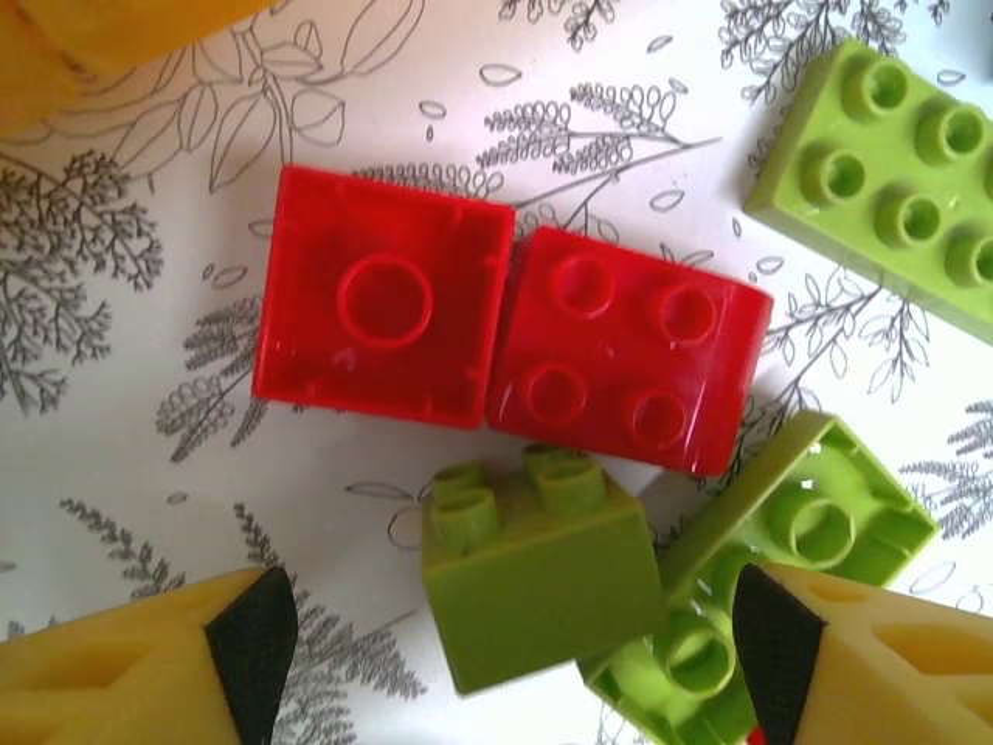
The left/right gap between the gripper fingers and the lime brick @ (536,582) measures 0.3 centimetres right.
